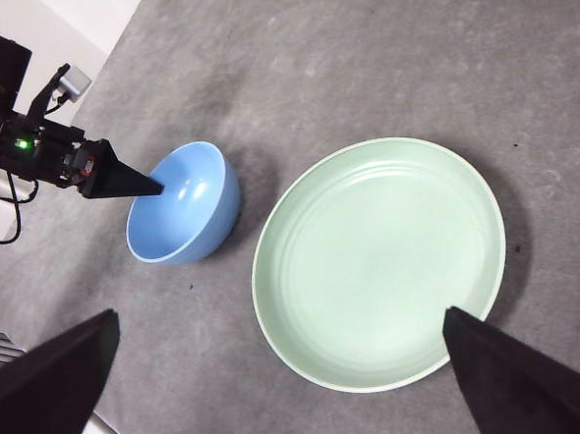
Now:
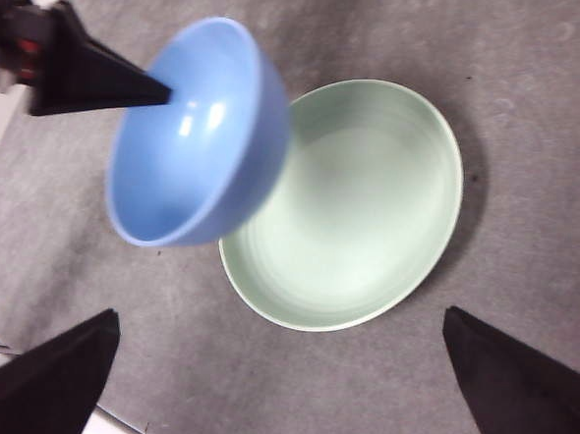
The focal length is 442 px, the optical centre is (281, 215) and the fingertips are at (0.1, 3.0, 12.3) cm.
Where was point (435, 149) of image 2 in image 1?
[476, 212]
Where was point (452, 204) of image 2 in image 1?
[493, 274]
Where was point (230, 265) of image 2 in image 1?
[261, 308]
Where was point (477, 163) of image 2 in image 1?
[520, 233]
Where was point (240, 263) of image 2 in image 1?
[271, 308]
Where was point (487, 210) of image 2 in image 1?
[529, 284]
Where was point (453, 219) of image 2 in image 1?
[494, 290]
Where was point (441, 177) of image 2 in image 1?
[483, 241]
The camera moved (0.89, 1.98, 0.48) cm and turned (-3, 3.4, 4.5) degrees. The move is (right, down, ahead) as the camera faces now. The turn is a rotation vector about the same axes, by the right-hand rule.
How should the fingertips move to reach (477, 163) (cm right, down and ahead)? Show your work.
Match in image 1: (520, 233)
Lens distortion: small
Without the rotation = (520, 233) rotated by (3, -3.4, -4.5) degrees = (487, 192)
Parallax in y = 192 - 163 = 29 px
Pixels from centre = 192 - 215 = -23 px
Depth = (focal length · move down - pixels from centre · move ahead) / parallax = (442 · 1.98 - (-23) · 0.48) / 29 = (875.16 - (-11.04)) / 29 = 886.2 / 29 = 30.6 cm
Right of the camera = (x - centre x) · depth / focal length = (477 - 281) · 30.6 / 442 = 13.6 cm
Down from the camera = (y - centre y) · depth / focal length = (163 - 215) · 30.6 / 442 = -3.6 cm
Offset = (right, down, depth) - fingertips = (13.6, -3.6, 30.6) - (0.1, 3.0, 12.3) = (13.5, -6.6, 18.3) cm
Between the fingers? no
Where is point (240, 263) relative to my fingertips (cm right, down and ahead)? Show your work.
Match in image 1: (271, 308)
Lens distortion: small
Without the rotation = (271, 308) rotated by (3, -3.4, -4.5) degrees = (251, 286)
Parallax in y = 286 - 263 = 23 px
Pixels from centre = 286 - 215 = 71 px
Depth = (focal length · move down - pixels from centre · move ahead) / parallax = (442 · 1.98 - 71 · 0.48) / 23 = (875.16 - 34.08) / 23 = 841.08 / 23 = 36.6 cm
Right of the camera = (x - centre x) · depth / focal length = (240 - 281) · 36.6 / 442 = -3.4 cm
Down from the camera = (y - centre y) · depth / focal length = (263 - 215) · 36.6 / 442 = 4.0 cm
Offset = (right, down, depth) - fingertips = (-3.4, 4.0, 36.6) - (0.1, 3.0, 12.3) = (-3.5, 1.0, 24.3) cm
Between the fingers? no
